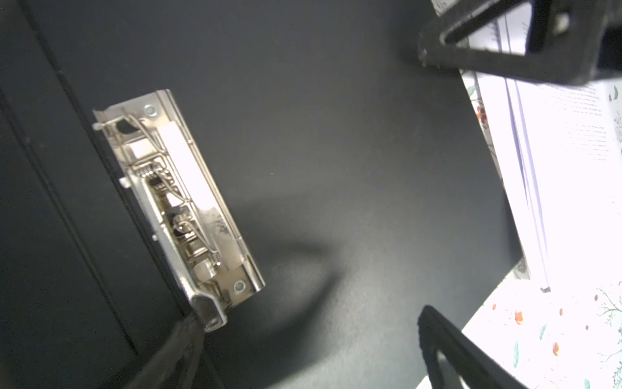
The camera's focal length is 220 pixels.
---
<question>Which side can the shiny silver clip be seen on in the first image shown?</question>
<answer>left</answer>
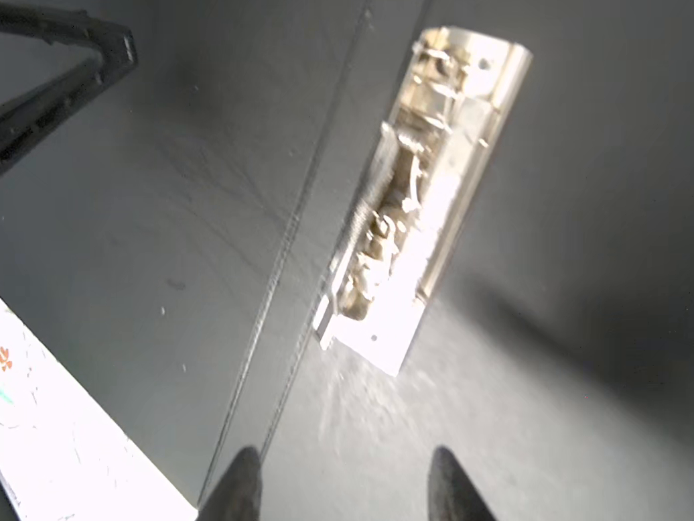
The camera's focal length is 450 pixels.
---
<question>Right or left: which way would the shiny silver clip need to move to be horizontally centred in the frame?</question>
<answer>left</answer>
